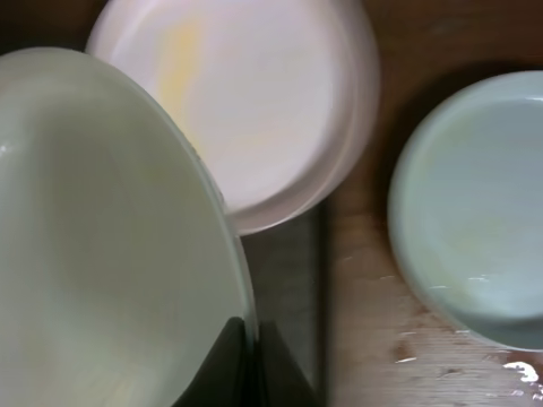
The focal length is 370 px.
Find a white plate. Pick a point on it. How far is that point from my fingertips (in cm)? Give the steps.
Where the fingertips would meet: pixel (249, 336), depth ≈ 9.5 cm
White plate: pixel (503, 201), depth ≈ 26.1 cm
Forward = object depth − fingertip depth = 26.1 − 9.5 = 16.6 cm
Right of the fingertips ≈ 18.2 cm
Down from the fingertips ≈ -3.5 cm
Distance = √(forward² + right² + down²) = √(16.6² + 18.2² + (-3.5)²) = 24.9 cm
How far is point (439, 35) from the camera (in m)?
0.27
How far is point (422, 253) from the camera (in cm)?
26.1
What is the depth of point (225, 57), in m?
0.28
